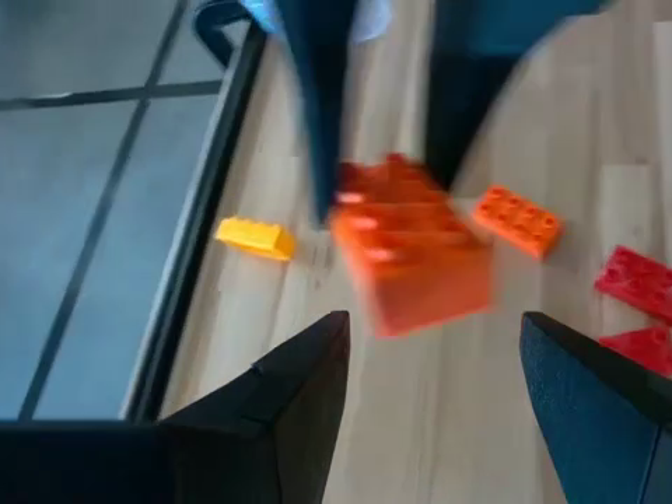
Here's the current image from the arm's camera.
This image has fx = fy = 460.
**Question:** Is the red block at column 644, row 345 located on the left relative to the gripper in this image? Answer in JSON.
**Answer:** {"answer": false}

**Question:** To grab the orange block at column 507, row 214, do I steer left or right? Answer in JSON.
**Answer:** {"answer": "right"}

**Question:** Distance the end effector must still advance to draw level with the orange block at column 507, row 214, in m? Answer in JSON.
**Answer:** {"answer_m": 0.247}

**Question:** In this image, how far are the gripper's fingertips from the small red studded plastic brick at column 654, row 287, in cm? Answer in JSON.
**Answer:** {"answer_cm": 25.5}

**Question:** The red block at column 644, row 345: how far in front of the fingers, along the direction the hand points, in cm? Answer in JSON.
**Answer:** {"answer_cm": 16.2}

